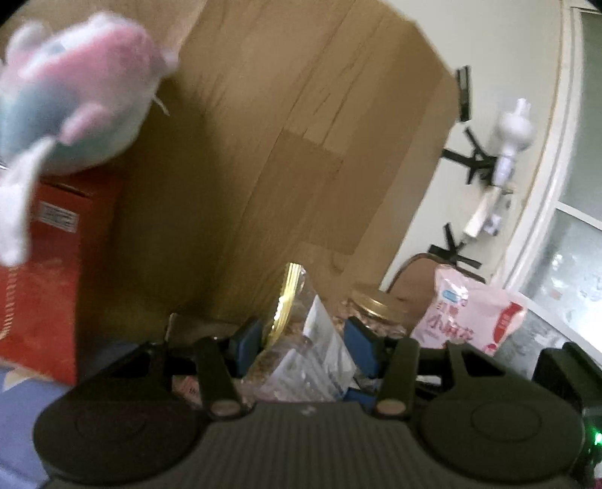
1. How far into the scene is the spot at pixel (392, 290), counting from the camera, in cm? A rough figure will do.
47 cm.
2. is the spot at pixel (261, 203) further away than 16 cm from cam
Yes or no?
Yes.
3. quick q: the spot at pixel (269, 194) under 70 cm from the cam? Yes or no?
Yes.
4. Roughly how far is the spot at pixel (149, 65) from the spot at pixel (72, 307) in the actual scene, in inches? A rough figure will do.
8 in.
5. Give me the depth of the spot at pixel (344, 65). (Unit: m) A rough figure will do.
0.28 m.
